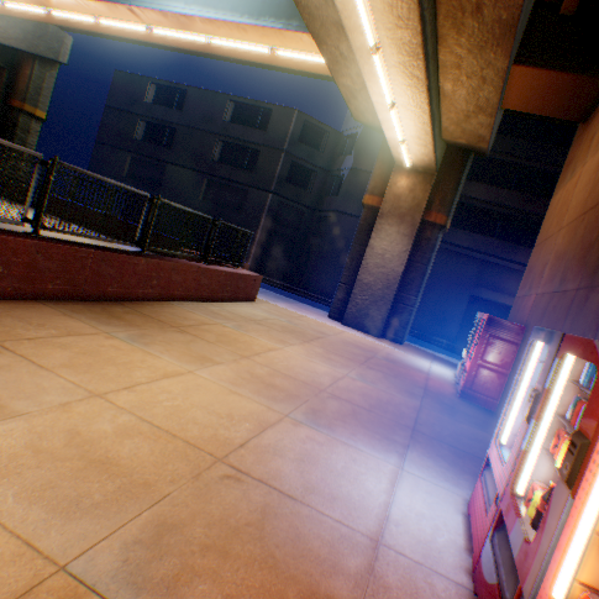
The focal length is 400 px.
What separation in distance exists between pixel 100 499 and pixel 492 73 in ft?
31.4

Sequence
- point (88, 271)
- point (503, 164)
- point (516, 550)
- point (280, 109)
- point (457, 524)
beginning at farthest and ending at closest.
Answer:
point (280, 109) → point (503, 164) → point (88, 271) → point (457, 524) → point (516, 550)

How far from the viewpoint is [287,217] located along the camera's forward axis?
2946cm

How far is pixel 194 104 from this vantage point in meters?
30.7

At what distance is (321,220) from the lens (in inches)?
1148

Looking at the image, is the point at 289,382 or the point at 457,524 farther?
the point at 289,382

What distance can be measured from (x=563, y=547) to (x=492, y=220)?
25023 mm

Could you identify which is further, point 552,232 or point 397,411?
point 552,232

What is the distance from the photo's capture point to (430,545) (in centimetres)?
324

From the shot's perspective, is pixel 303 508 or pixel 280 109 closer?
pixel 303 508

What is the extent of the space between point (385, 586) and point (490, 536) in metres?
0.90

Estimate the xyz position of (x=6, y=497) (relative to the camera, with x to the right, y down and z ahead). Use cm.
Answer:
(-177, 120, 258)

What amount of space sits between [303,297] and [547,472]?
71.0 feet

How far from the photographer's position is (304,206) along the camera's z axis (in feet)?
96.6

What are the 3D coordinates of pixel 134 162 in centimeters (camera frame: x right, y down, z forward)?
(-1315, -1106, 3305)

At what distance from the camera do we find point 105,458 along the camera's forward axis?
320cm

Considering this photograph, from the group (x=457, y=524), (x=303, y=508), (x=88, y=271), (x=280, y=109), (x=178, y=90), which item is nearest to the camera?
(x=303, y=508)

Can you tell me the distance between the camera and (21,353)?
457 centimetres

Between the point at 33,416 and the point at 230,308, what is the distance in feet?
24.8

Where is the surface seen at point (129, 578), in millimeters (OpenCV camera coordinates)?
(-914, 1518, 2246)

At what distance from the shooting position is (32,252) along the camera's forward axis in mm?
6265

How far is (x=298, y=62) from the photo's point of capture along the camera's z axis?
12.4 meters

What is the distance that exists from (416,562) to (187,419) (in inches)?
98.5
